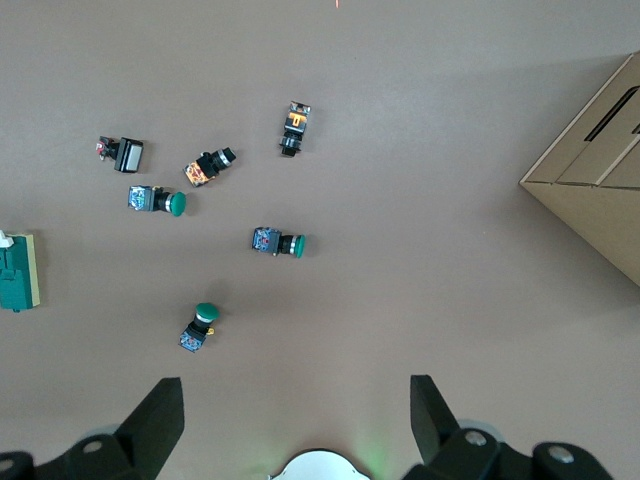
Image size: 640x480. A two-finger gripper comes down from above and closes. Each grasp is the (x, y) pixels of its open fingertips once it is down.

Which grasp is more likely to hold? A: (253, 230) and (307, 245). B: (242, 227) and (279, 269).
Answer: A

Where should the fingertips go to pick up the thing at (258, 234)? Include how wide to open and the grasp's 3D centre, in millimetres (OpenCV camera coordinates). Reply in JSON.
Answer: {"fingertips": [[276, 257], [283, 223]], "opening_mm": 56, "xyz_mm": [-68, -1, 619]}

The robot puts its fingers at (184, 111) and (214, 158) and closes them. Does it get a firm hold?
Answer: No

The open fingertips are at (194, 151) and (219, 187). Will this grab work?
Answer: Yes

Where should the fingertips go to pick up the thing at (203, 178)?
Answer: [[200, 150], [225, 179]]

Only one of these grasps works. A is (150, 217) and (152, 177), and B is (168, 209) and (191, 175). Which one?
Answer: A

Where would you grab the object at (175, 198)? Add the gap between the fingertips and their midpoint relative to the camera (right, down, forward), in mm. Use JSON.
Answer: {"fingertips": [[160, 216], [162, 181]], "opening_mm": 57, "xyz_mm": [-253, -67, 606]}

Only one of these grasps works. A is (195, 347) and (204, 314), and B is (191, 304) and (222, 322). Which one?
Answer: B

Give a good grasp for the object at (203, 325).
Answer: [[187, 316], [219, 333]]

